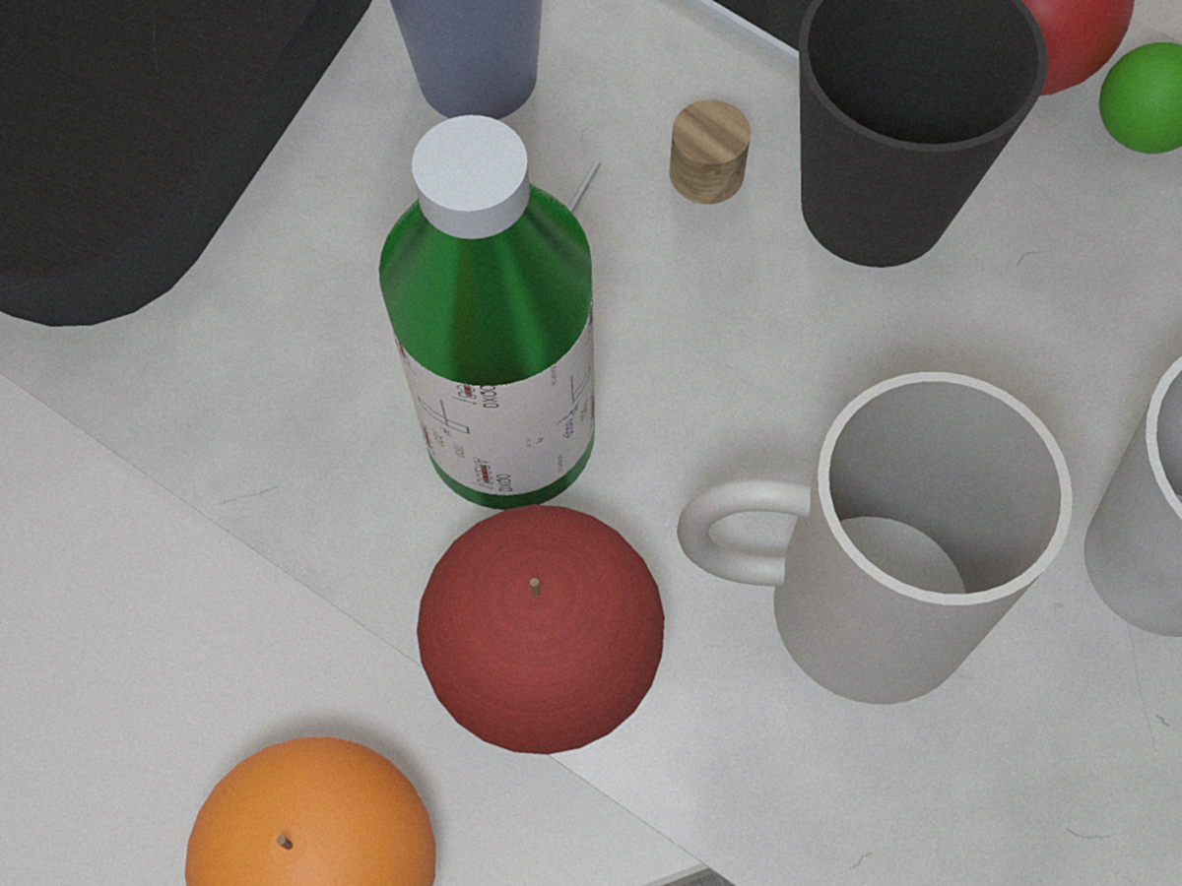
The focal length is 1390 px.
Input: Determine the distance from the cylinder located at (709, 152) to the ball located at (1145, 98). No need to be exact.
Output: 17 cm
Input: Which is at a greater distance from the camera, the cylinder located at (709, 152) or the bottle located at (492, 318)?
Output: the cylinder
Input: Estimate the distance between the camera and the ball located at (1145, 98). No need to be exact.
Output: 53 cm
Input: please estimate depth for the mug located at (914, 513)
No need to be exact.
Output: 48 cm
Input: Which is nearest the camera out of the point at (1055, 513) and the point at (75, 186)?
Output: the point at (1055, 513)
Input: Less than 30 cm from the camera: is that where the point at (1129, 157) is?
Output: no
